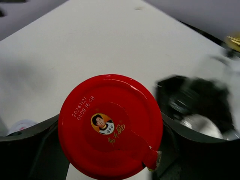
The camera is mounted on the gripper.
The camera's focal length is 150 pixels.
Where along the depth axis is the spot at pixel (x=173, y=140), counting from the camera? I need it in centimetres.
Approximately 7.8 centimetres

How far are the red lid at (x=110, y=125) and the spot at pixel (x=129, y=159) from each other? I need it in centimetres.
Approximately 2.1 centimetres

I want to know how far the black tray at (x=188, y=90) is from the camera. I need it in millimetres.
Approximately 394 millimetres

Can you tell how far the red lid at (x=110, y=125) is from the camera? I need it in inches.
Approximately 3.4 inches

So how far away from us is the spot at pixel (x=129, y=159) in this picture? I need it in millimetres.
Approximately 84 millimetres

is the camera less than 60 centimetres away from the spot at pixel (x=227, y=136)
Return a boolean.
True

